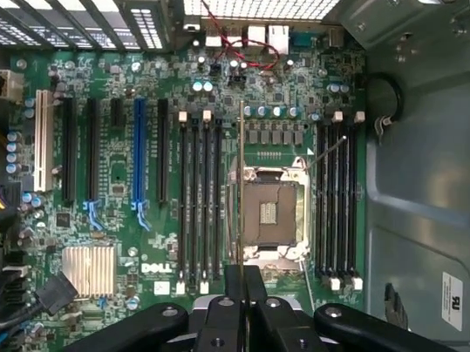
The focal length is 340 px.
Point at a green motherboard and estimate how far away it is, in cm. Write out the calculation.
Position in the image: (144, 140)
Opposite edges: (23, 202), (364, 187)
Apparent size = sqrt((364 - 23)^2 + (202 - 187)^2) = 341 px
Physical size: about 30.3 cm
Distance = focal length * physical size / apparent size = 340 * 30.3 / 341 = 30.2 cm
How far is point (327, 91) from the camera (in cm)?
31.7
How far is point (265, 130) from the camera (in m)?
0.31
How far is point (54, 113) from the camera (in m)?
0.30
